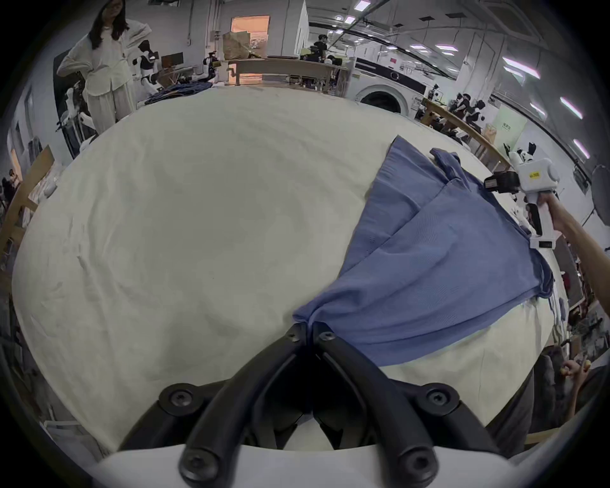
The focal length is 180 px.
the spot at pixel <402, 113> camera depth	103 cm.
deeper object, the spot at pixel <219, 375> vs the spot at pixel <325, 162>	The spot at pixel <325, 162>.
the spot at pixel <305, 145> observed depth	25 cm.
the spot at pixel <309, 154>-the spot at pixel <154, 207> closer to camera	The spot at pixel <154, 207>.
